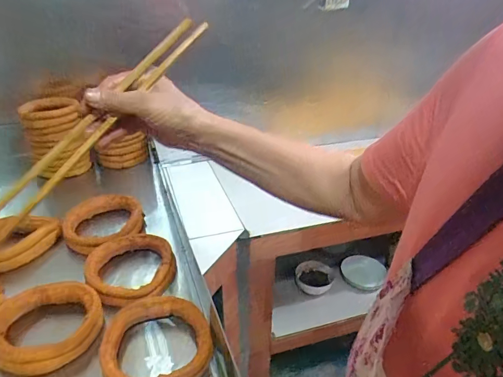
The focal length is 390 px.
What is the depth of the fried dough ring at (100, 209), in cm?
87.1
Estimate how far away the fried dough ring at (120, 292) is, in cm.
72.6
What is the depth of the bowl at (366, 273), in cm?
147.9
